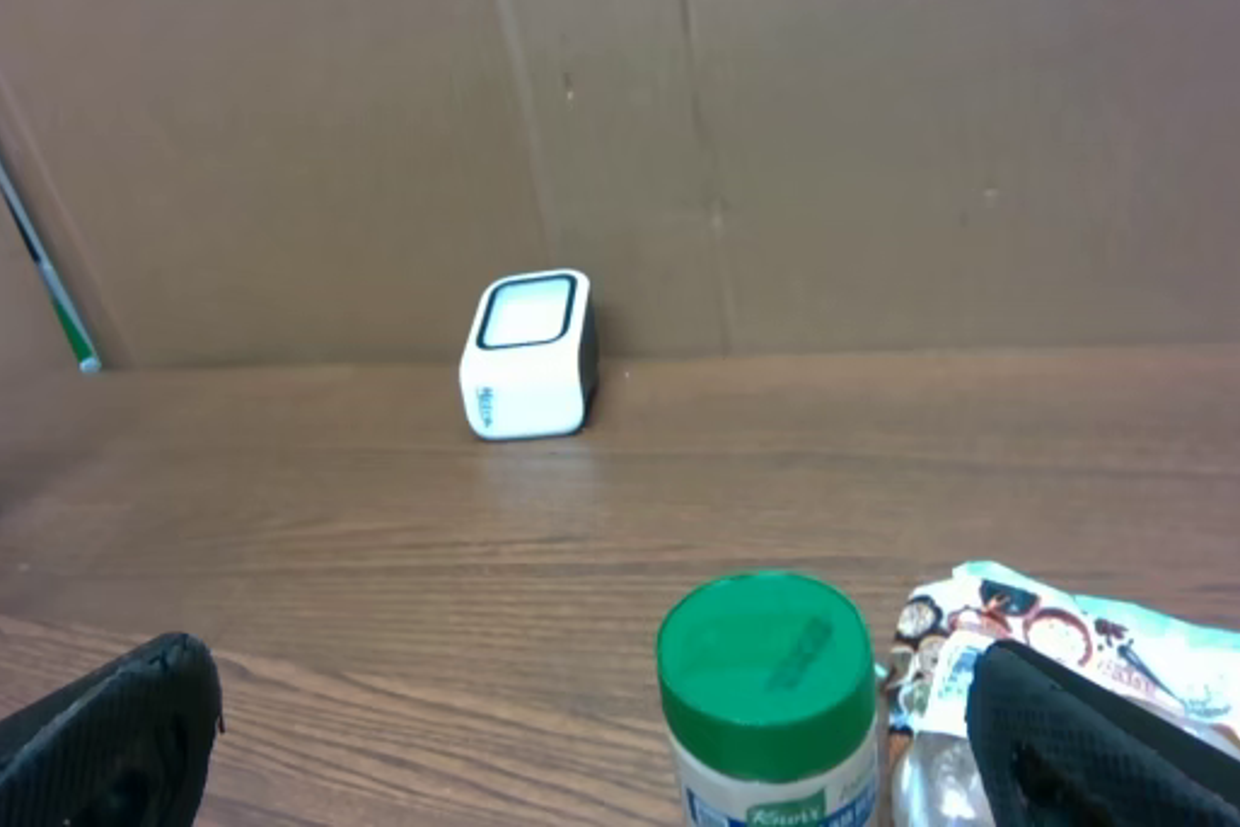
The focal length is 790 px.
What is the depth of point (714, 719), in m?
0.218
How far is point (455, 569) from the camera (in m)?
0.443
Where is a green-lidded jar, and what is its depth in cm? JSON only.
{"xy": [762, 637], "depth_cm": 23.9}
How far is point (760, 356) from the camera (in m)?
0.629
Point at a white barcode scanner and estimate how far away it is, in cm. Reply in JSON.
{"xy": [532, 347], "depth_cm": 55.9}
